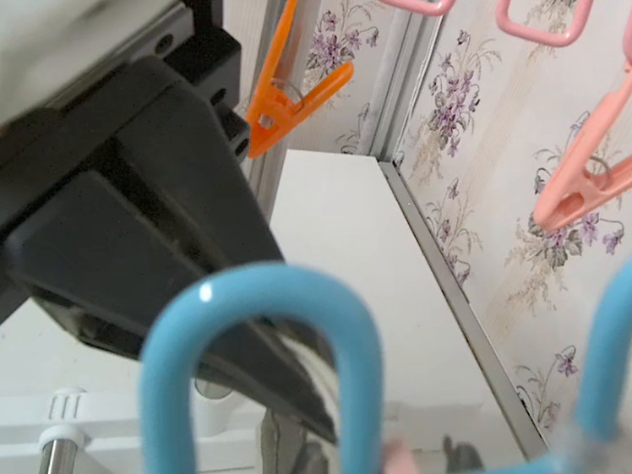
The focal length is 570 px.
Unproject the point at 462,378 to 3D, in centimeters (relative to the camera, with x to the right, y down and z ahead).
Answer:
(12.9, 10.9, 49.6)

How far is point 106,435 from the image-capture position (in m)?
0.364

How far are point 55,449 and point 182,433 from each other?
30.1cm

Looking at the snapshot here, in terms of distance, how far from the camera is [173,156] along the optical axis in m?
0.131

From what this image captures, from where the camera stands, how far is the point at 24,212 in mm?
120

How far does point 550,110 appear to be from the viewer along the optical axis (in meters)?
0.500

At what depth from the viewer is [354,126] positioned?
0.791 m

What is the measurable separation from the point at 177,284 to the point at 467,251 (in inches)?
20.43

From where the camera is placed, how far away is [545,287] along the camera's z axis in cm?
49.7

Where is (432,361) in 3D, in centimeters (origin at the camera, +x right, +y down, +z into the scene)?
(10.4, 9.6, 50.2)

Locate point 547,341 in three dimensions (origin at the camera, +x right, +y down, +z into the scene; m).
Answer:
(0.204, 0.082, 0.491)

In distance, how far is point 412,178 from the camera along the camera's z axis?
72.6 cm

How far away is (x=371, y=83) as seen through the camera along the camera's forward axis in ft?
2.471

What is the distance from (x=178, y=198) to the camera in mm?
129
